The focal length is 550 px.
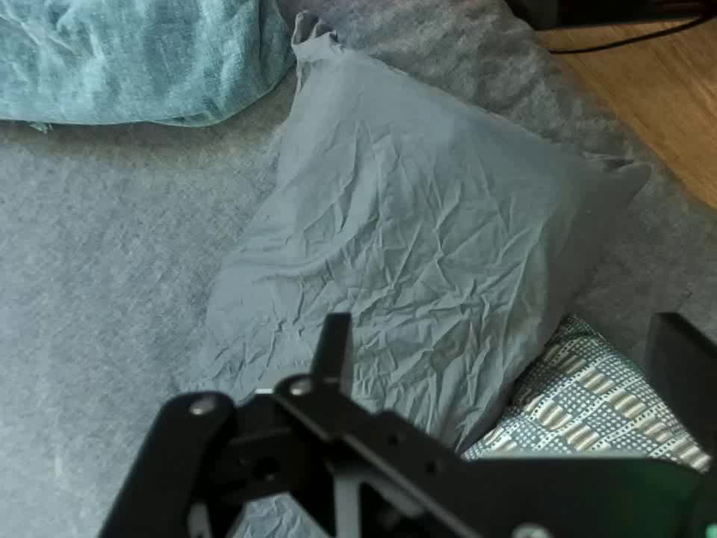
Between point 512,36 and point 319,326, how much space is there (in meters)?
0.405

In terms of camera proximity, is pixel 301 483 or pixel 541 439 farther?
pixel 541 439

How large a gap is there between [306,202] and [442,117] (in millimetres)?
187

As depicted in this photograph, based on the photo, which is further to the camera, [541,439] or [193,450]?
[541,439]

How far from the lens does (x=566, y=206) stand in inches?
21.64

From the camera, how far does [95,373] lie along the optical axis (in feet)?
2.875

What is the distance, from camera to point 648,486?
0.086 m

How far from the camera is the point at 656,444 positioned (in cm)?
51.4

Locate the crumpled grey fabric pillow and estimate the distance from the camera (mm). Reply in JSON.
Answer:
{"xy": [410, 239], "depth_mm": 596}

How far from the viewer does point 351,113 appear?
2.022ft

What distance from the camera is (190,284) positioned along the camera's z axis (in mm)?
792

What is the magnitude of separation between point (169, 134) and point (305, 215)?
241mm

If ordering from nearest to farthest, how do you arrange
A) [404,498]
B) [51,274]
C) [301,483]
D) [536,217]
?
1. [404,498]
2. [301,483]
3. [536,217]
4. [51,274]

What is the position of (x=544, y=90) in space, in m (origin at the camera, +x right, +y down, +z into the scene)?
(0.211, -0.203, 0.611)

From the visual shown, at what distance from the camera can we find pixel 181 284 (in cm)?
79.6

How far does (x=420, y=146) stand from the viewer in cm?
58.3

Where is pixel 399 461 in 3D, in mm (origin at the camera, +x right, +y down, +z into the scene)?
(6, 30, 86)

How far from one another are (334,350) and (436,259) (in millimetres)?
466
